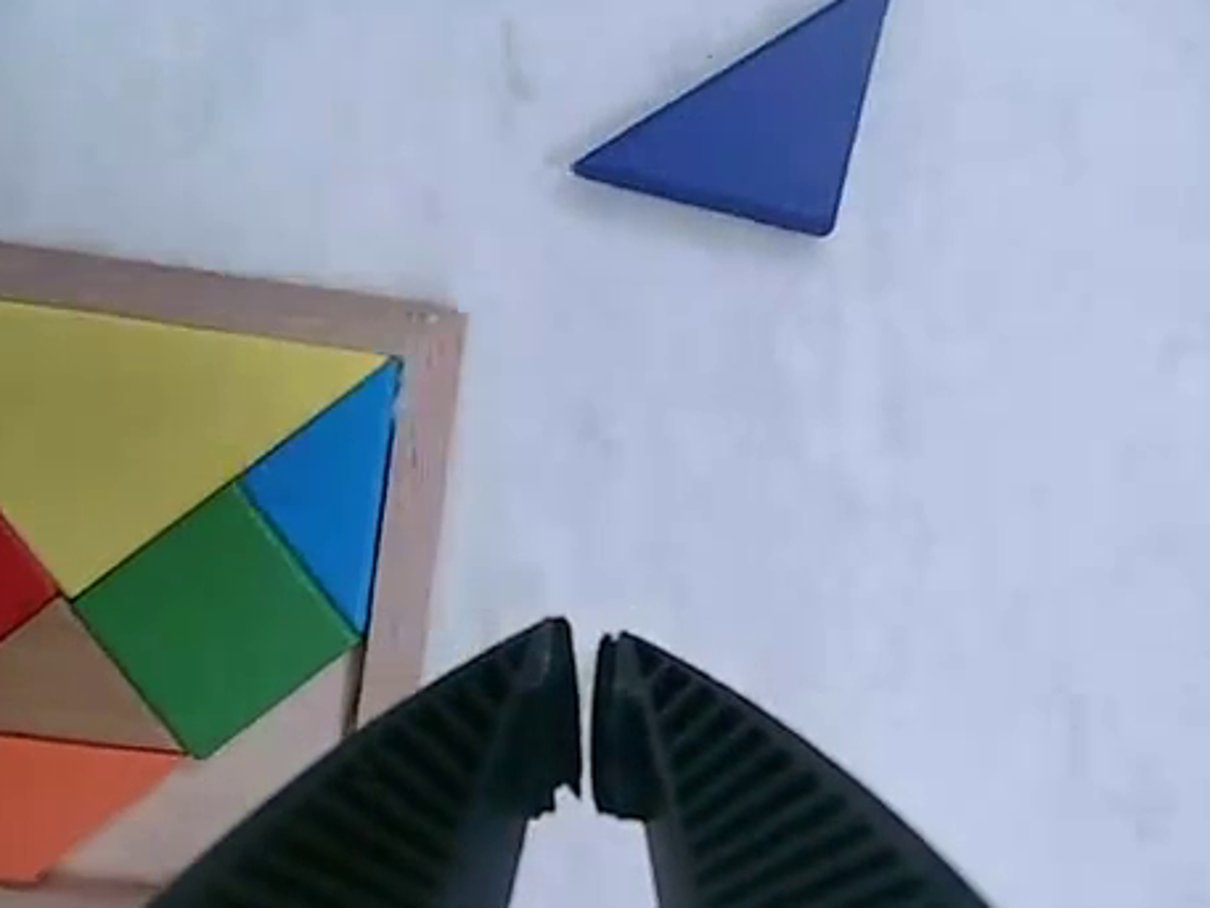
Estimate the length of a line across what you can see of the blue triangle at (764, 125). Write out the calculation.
Real span ~ 3.5 cm
Edge pixels: (729, 67), (830, 231)
Span in pixels = sqrt((830 - 729)**2 + (231 - 67)**2) = 193 px
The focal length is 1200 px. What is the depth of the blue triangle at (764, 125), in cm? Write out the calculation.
Distance from the camera = focal length * real span / span in pixels = 1200 * 3.5 / 193 = 21.8 cm
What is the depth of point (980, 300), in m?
0.225
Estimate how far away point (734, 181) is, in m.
0.220
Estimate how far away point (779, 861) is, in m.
0.093
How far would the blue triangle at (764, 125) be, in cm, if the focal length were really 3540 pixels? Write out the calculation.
Distance from the camera = focal length * real span / span in pixels = 3540 * 3.5 / 193 = 64.2 cm
